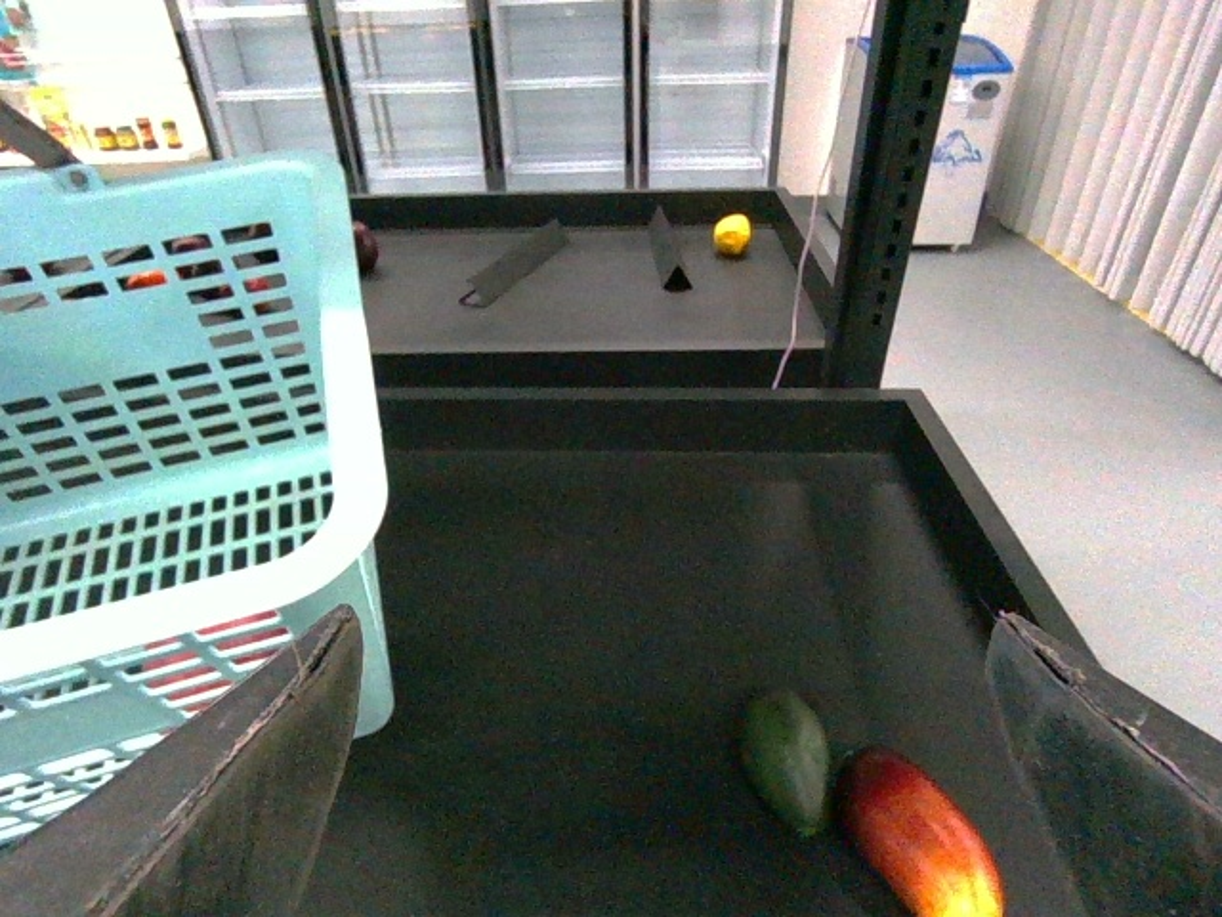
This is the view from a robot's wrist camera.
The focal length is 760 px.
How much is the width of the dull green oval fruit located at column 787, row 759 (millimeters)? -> About 54 mm across.
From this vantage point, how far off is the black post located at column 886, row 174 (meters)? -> It's 0.717 m away.
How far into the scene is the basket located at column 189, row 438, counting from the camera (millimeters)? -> It's 474 mm away.
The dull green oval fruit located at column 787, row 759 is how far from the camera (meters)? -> The dull green oval fruit located at column 787, row 759 sits about 0.482 m away.
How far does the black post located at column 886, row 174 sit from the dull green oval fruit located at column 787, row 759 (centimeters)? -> It's about 54.1 cm.
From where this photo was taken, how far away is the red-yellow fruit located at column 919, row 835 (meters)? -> I'd estimate 0.430 m.
